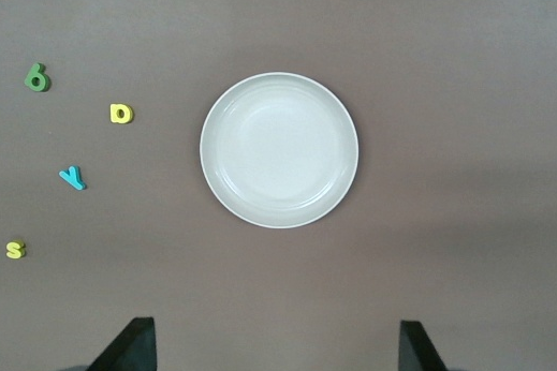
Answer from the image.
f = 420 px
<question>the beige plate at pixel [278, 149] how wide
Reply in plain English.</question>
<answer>Just about 199 mm.</answer>
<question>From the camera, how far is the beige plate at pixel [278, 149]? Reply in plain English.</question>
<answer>Roughly 540 mm.</answer>
